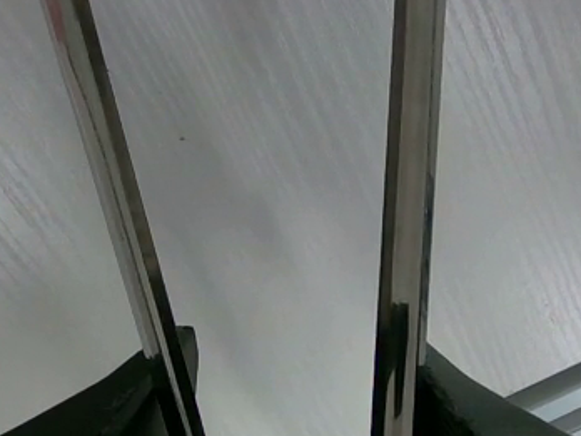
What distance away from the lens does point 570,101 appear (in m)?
0.183

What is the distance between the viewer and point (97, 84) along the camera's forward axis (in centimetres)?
16.6

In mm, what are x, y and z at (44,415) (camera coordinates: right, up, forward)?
(-36, -29, 93)

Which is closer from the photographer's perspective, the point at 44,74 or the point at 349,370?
the point at 44,74

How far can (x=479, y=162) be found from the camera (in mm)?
187

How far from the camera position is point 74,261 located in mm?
184

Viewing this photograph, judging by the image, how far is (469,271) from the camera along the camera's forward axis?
0.660 feet

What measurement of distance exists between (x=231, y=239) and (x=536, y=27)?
0.327 feet

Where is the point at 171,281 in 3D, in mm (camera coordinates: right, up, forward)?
(-35, -19, 191)

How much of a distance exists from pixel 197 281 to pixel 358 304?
0.164 ft

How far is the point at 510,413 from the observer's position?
0.307 ft

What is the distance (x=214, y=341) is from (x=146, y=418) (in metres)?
0.102

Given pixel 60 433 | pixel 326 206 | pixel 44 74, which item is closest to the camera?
pixel 60 433

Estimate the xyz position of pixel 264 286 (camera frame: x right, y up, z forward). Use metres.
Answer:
(-0.008, -0.021, 0.195)

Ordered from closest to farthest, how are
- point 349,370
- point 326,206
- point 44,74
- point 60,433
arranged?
point 60,433
point 44,74
point 326,206
point 349,370

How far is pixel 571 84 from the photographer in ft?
0.594

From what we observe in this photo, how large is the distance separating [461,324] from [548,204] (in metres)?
0.046

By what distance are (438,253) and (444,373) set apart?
0.089m

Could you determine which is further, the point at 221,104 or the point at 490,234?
the point at 490,234

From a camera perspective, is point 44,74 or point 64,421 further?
point 44,74

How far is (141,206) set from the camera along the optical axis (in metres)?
0.180

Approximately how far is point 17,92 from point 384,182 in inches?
3.90

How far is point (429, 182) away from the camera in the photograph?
0.609ft
